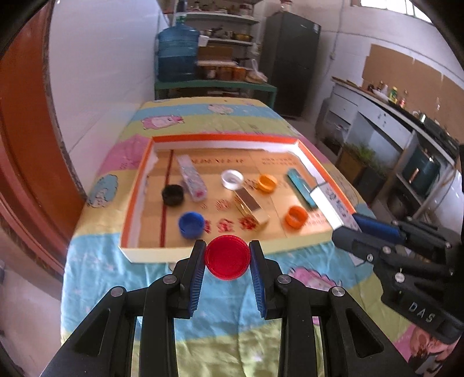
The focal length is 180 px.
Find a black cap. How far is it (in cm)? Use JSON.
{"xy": [173, 195], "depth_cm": 22.3}
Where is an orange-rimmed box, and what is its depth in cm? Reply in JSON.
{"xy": [136, 200], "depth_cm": 20.5}
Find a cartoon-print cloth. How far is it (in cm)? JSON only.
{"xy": [220, 327], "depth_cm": 13.3}
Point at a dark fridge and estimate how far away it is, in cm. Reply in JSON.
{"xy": [290, 61], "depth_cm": 158.4}
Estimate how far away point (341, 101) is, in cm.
111.6
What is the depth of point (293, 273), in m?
0.18
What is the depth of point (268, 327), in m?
0.14
